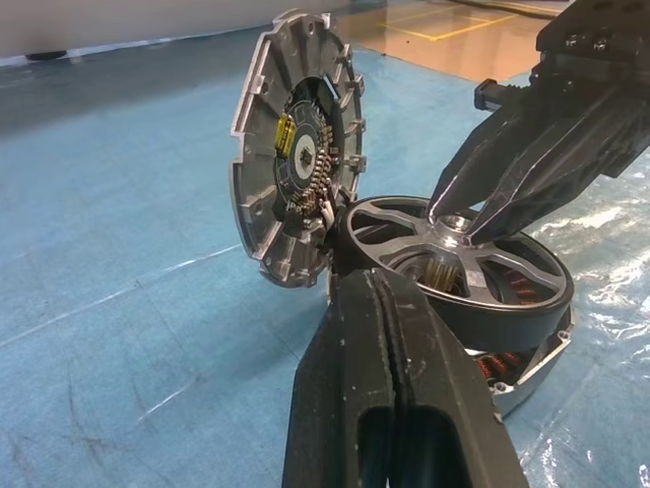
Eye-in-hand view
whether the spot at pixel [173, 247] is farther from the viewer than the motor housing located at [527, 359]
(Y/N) Y.
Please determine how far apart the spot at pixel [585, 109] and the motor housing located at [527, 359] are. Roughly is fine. 9cm.
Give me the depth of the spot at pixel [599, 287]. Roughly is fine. 20cm.
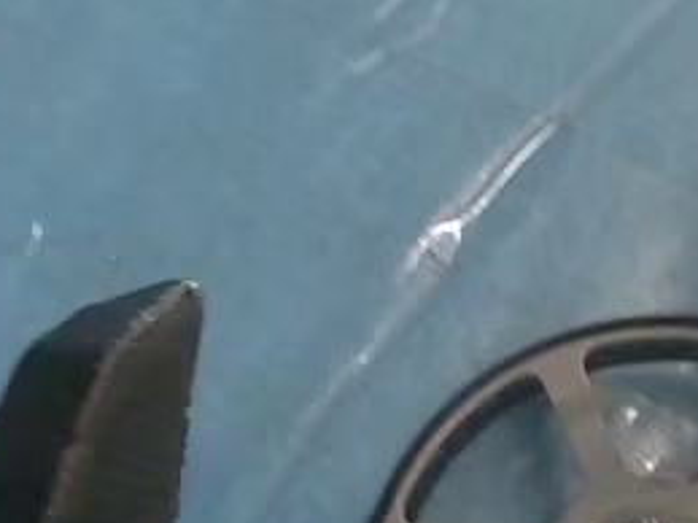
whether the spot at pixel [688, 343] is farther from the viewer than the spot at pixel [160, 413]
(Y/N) Y.
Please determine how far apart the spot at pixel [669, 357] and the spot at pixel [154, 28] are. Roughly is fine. 12cm.
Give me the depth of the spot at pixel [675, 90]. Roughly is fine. 20cm.
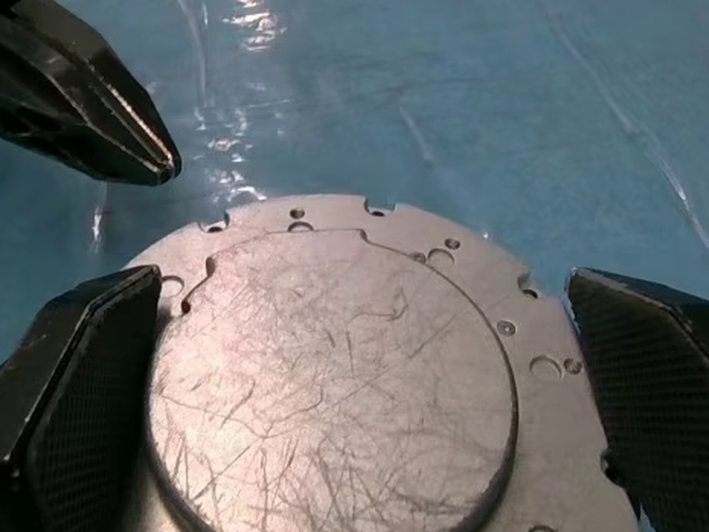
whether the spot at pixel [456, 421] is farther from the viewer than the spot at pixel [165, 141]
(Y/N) N.
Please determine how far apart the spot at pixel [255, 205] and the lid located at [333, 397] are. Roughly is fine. 4cm.
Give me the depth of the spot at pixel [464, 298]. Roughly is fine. 10cm.
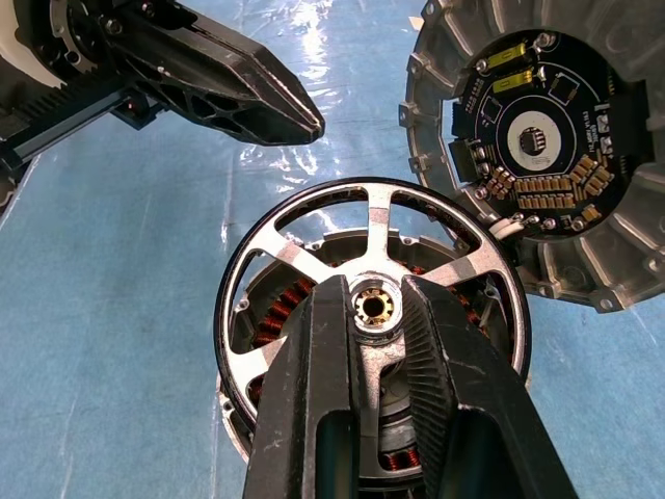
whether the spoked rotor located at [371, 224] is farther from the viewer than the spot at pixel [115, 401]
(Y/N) N.
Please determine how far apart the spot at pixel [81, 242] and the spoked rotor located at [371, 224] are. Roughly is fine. 17cm.
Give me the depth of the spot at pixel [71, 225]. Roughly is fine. 21cm.
